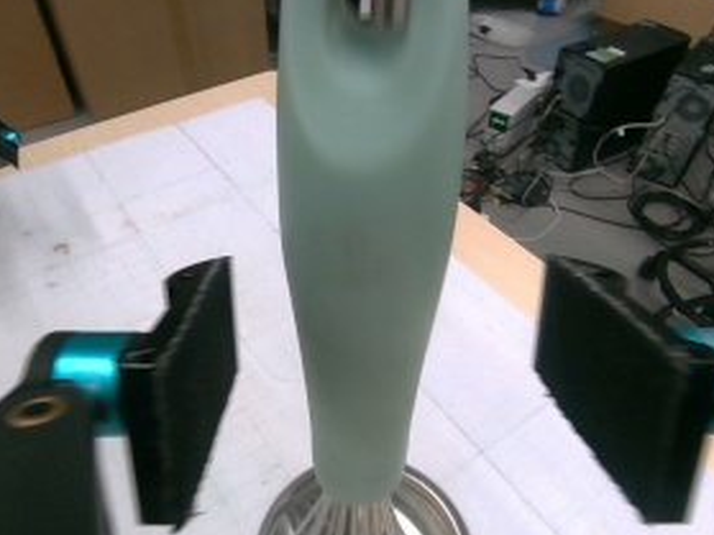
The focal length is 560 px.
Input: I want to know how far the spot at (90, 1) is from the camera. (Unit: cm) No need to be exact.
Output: Maybe 176 cm.
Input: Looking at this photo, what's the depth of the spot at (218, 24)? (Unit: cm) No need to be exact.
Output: It's roughly 207 cm from the lens.
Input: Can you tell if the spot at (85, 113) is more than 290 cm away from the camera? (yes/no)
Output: no
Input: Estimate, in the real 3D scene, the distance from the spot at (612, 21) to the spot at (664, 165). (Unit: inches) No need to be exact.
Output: ~42 in
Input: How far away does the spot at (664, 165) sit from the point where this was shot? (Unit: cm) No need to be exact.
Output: Roughly 170 cm from the viewpoint.
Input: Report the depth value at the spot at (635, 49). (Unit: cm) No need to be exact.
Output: That's 162 cm.
